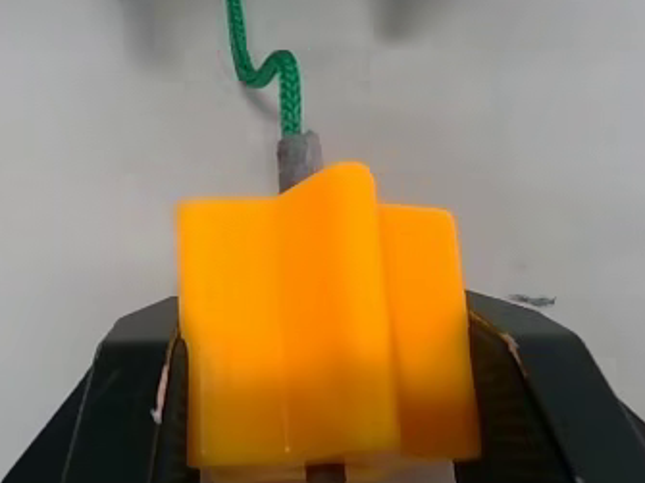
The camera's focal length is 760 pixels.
Query: gripper aperture needed for the orange-yellow block? No need to be exact.
Result: about 32 mm
